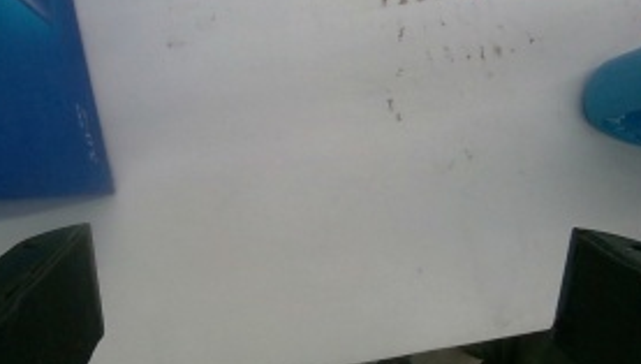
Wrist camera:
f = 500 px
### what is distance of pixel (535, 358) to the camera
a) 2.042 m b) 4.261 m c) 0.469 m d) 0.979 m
c

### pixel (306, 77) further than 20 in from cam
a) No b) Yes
a

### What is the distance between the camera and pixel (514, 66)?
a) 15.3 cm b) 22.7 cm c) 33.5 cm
c

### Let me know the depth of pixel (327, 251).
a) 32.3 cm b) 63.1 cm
a

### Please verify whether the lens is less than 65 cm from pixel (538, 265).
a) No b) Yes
b

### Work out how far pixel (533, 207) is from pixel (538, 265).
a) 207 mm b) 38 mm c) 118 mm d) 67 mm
b

